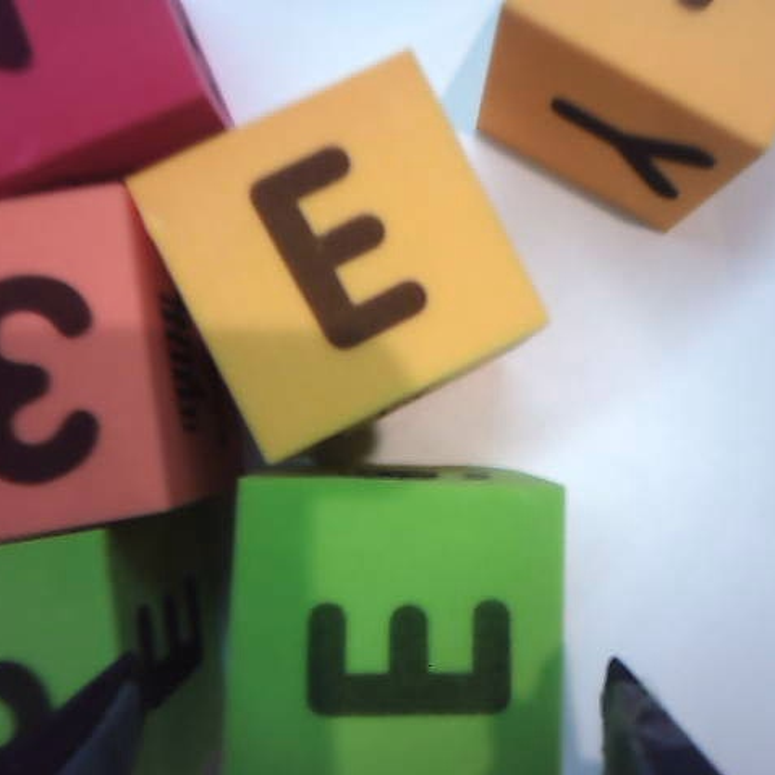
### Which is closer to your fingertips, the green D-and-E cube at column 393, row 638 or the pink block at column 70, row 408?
The green D-and-E cube — that one's closer.

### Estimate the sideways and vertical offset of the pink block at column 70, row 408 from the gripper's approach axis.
Move the gripper 4.7 cm to the left and 2.3 cm up.

